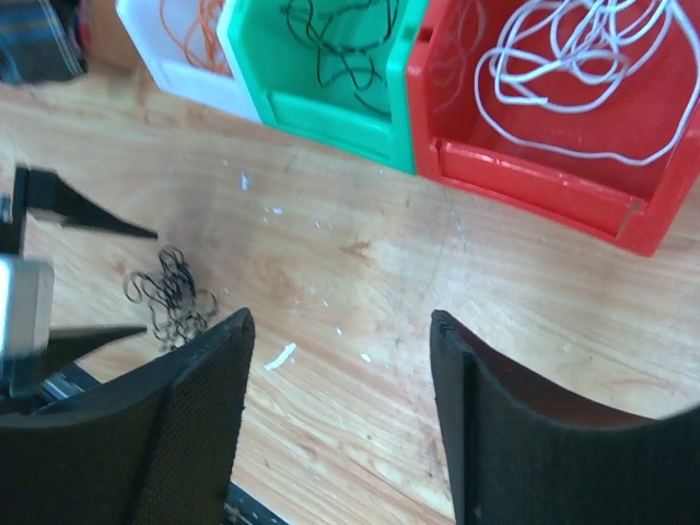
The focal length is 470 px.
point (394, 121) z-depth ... 9.3 inches.
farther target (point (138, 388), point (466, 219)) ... Point (466, 219).
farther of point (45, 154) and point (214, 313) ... Point (45, 154).
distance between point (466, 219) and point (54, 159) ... 18.7 inches.
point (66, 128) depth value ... 20.2 inches.
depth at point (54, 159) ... 20.6 inches.
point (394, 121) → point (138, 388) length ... 7.4 inches.
